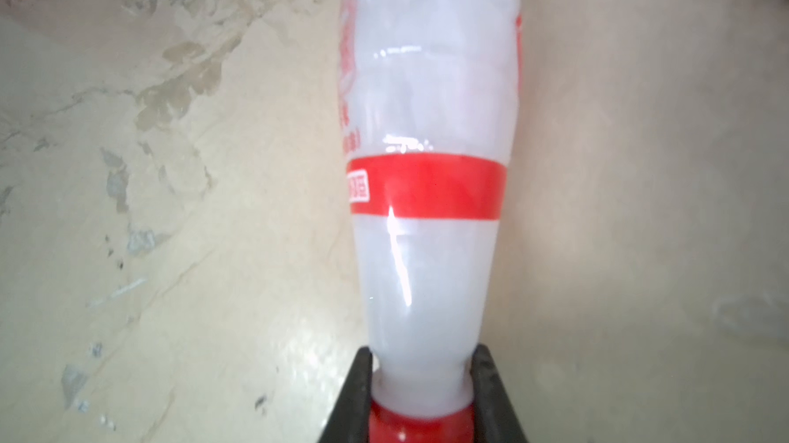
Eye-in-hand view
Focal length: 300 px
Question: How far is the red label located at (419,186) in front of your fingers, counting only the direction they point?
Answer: 0.9 centimeters.

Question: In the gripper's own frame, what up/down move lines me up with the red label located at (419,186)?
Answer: 5.7 centimeters up.

